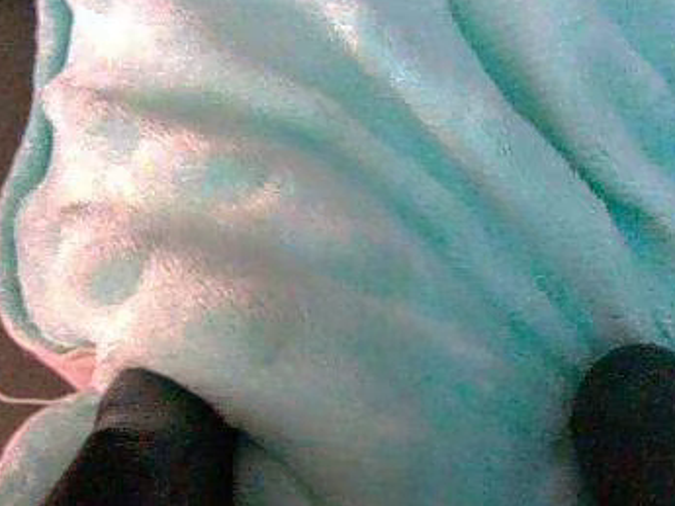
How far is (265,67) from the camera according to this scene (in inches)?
3.75

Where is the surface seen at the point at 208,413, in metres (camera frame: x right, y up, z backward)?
(-0.014, -0.017, -0.082)

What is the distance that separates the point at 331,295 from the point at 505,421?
2.5 cm

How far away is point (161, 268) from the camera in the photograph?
8.7cm

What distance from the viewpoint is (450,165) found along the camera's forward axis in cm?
9.4

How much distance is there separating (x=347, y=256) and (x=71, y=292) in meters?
0.033

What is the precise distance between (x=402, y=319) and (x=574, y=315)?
0.024 metres

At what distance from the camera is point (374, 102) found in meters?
0.095

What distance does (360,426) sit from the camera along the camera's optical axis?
8.1 centimetres

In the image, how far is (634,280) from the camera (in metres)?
0.096

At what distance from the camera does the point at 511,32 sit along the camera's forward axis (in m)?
0.104

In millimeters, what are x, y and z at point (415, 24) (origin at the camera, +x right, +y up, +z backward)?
(9, 28, -99)

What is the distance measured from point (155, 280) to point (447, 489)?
0.039 m

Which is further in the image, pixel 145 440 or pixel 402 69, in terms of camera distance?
pixel 402 69

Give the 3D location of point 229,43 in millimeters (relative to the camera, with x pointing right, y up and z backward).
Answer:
(-13, 25, -97)

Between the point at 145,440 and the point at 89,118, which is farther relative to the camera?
the point at 89,118

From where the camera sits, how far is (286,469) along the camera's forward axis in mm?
83

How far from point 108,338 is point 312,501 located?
0.094ft

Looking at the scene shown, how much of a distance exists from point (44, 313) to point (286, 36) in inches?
1.78

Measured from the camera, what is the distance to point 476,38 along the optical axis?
10.5 cm
